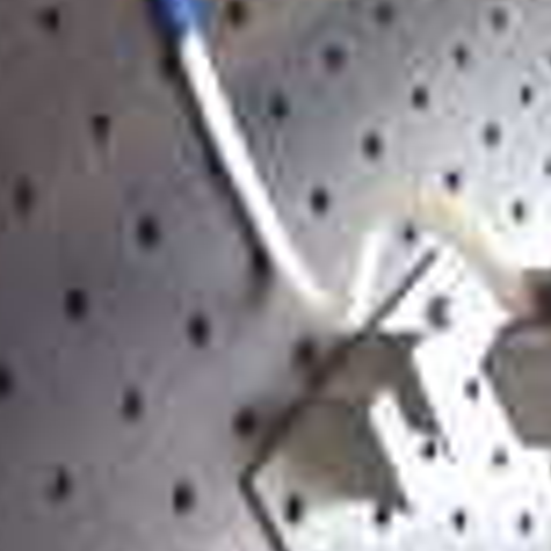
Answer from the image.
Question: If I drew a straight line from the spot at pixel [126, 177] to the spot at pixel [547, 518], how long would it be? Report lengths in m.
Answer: Around 0.191 m

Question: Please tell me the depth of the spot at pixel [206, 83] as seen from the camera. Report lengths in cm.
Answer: Around 20.6 cm

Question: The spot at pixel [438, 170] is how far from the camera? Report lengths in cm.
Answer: Around 25.5 cm

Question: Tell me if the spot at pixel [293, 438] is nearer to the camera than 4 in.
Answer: No

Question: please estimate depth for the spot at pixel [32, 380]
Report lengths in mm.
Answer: Around 185 mm

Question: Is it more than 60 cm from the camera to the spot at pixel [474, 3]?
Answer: No

